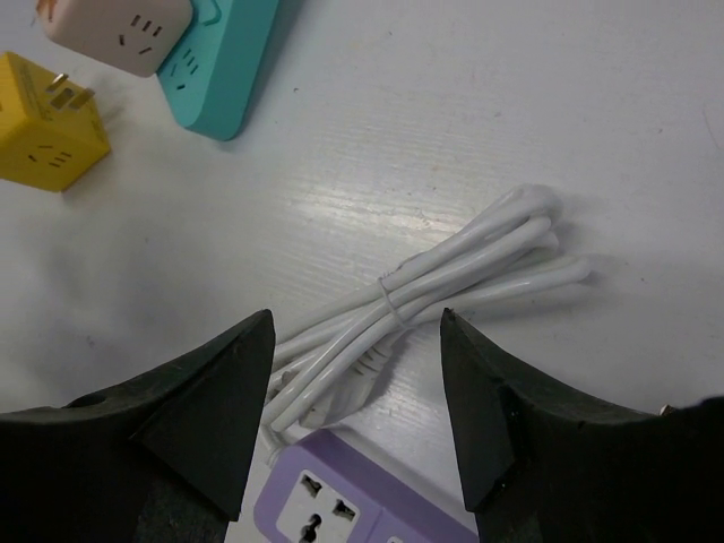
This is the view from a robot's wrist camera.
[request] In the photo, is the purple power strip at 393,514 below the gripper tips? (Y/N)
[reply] Y.
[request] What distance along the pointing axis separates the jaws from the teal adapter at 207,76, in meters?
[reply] Approx. 0.162 m.
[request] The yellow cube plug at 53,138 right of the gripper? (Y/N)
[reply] N
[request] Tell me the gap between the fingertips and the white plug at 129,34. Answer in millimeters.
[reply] 215 mm from the fingertips.
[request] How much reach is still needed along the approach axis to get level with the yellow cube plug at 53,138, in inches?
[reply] About 6.6 in, forward only.
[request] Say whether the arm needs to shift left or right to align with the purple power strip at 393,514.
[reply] Looks like right.
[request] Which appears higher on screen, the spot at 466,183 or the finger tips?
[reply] The spot at 466,183 is higher in the image.
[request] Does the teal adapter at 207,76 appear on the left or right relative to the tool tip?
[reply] Left.
